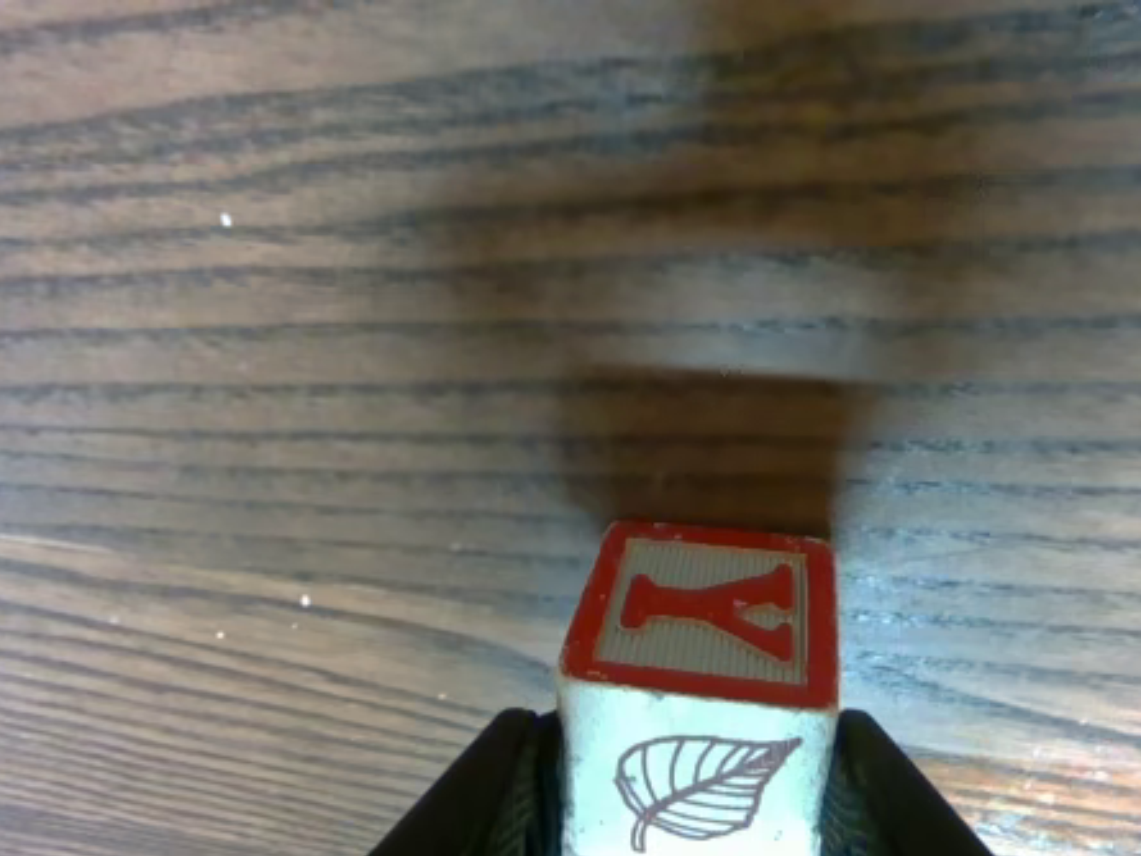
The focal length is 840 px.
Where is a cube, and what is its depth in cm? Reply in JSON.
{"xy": [698, 665], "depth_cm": 8.8}
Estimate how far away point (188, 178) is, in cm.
9.7
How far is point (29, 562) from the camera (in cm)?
13.4
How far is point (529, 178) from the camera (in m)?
0.091
